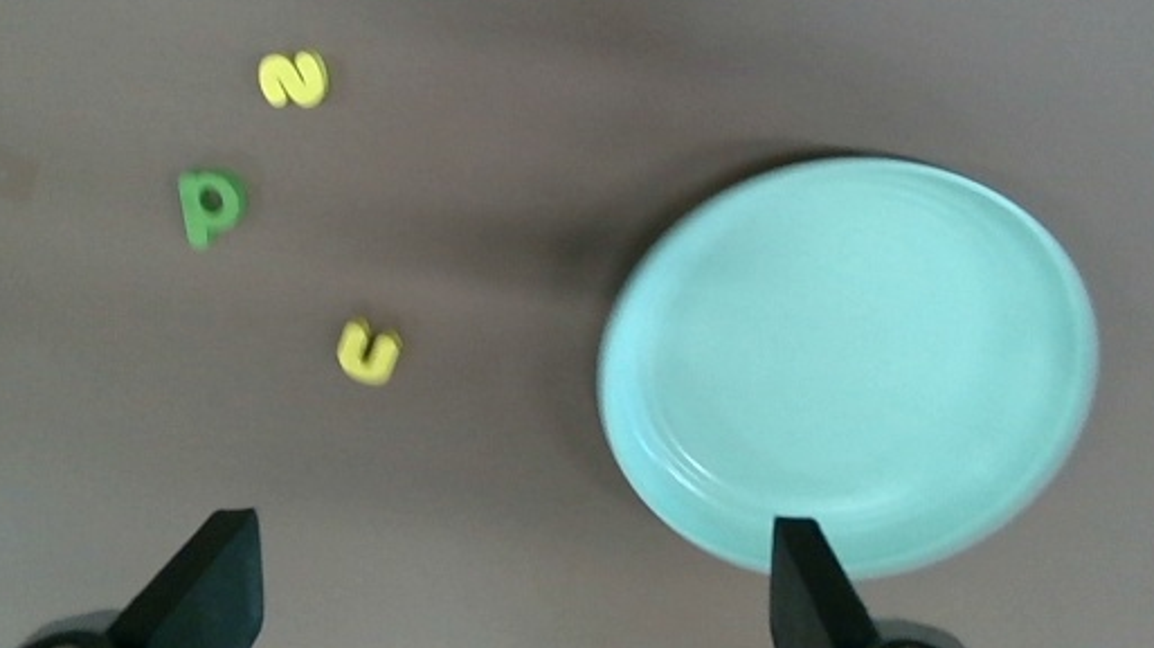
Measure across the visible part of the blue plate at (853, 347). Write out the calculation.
Actual size ≈ 20.1 cm
Opposite edges: (599, 367), (1096, 367)
Apparent size = 1096 − 599 = 497 px
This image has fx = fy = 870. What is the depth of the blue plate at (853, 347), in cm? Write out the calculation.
Distance = focal length × actual size ÷ apparent size = 870 × 20.1 ÷ 497 = 35.2 cm
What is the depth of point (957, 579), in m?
0.413
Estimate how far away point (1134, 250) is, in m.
0.350
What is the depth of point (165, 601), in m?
0.117
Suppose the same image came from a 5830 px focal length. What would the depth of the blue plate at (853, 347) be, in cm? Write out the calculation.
Distance = focal length × actual size ÷ apparent size = 5830 × 20.1 ÷ 497 = 235.8 cm
